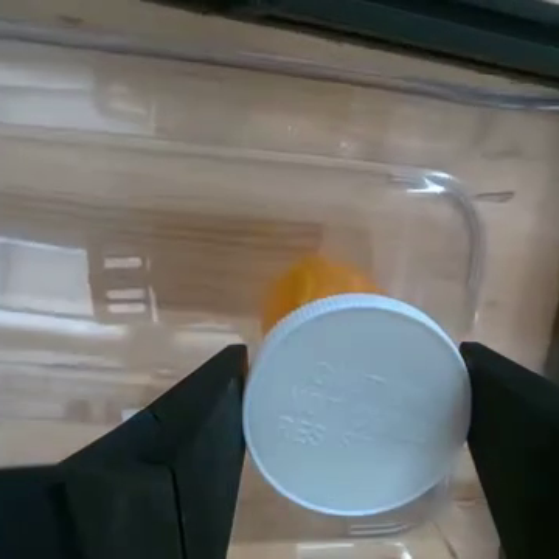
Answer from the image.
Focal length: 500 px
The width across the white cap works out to 4.2 centimetres.
